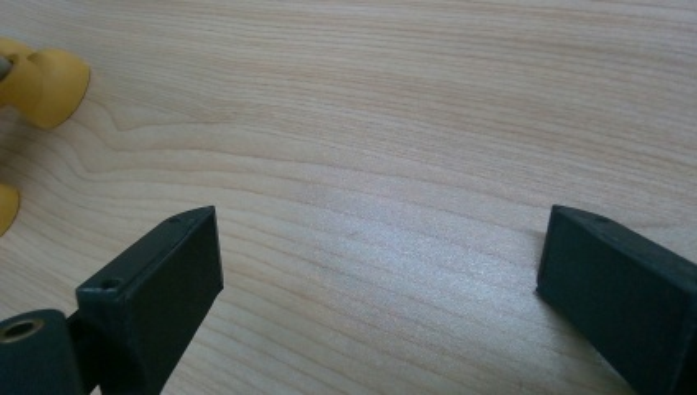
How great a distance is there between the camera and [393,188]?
12.3 cm

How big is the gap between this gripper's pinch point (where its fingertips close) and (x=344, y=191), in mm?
21

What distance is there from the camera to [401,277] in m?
0.111

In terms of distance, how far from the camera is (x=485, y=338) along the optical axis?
0.099 metres

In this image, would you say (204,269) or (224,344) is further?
(224,344)

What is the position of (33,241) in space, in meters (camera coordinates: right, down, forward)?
(-0.147, 0.021, 0.166)

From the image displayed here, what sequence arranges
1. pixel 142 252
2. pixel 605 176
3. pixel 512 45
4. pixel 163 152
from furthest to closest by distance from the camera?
pixel 163 152
pixel 512 45
pixel 605 176
pixel 142 252

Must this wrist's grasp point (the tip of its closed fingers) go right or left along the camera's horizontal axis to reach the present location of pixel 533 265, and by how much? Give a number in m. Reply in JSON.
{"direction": "right", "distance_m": 0.044}

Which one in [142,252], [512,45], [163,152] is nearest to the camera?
[142,252]

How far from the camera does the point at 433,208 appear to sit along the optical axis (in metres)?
0.116

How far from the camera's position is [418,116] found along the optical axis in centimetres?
13.0

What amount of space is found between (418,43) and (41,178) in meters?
0.195

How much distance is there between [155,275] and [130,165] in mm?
125

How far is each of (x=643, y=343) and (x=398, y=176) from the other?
0.256 ft

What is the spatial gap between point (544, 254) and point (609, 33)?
3.44 inches

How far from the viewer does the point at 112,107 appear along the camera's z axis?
7.33 inches

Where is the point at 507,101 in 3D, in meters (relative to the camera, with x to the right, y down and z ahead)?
(0.055, -0.033, 0.122)

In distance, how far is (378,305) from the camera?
0.362 ft

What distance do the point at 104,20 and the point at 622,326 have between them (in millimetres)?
291

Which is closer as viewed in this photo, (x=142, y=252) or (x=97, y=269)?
(x=142, y=252)

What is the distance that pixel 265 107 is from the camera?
0.154 meters

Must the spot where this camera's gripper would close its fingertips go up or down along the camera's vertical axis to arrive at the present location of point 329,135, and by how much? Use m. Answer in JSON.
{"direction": "up", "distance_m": 0.030}

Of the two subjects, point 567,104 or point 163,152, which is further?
point 163,152

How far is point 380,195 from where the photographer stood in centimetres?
12.3

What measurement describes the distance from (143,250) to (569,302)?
0.089m

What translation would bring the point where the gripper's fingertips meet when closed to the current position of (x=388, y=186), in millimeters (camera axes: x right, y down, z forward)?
(5, -10, 11)

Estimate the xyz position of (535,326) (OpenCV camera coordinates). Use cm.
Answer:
(5.1, 3.5, 9.7)
